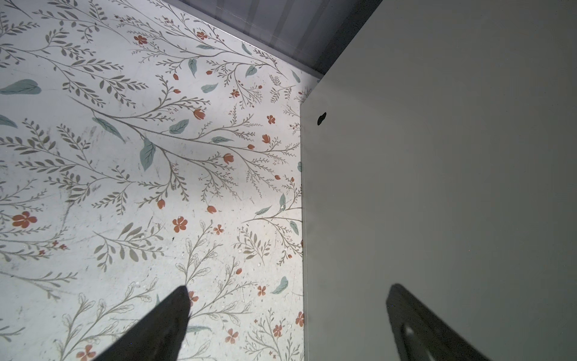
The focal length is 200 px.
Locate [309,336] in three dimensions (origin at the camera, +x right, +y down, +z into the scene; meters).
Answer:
(0.027, 0.188, 0.261)

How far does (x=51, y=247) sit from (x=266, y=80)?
1.158 ft

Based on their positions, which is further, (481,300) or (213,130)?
(213,130)

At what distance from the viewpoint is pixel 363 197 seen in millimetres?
220

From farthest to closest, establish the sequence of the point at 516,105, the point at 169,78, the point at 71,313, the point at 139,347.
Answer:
the point at 169,78, the point at 71,313, the point at 516,105, the point at 139,347

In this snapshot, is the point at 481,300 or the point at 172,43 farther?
the point at 172,43

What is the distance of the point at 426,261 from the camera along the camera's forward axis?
6.06 inches

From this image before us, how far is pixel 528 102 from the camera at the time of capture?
0.118 m

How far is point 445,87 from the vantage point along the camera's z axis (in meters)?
0.161

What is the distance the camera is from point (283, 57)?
43.6cm

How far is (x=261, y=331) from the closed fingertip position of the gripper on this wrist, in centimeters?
20.0

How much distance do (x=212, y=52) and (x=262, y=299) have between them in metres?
0.369

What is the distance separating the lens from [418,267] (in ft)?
0.521

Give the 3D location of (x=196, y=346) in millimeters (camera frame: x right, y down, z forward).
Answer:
(-98, 166, 216)

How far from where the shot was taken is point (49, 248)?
18.9cm

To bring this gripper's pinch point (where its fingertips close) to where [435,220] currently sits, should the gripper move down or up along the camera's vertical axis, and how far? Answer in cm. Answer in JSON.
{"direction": "up", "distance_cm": 2.3}

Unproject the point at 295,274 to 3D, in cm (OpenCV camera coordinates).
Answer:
(0.9, 12.6, 29.1)

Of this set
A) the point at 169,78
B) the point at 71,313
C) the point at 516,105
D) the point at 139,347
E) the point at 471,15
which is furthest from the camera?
the point at 169,78

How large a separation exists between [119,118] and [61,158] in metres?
0.068

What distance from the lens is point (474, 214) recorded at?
13.3 centimetres

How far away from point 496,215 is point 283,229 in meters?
0.231

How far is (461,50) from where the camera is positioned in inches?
6.07

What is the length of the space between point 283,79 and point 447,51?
0.955ft

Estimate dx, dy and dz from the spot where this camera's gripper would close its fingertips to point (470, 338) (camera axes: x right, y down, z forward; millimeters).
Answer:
(114, 41, 31)

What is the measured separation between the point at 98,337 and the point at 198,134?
8.95 inches

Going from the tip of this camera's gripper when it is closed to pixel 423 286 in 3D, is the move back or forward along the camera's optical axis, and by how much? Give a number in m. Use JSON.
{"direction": "forward", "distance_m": 0.059}
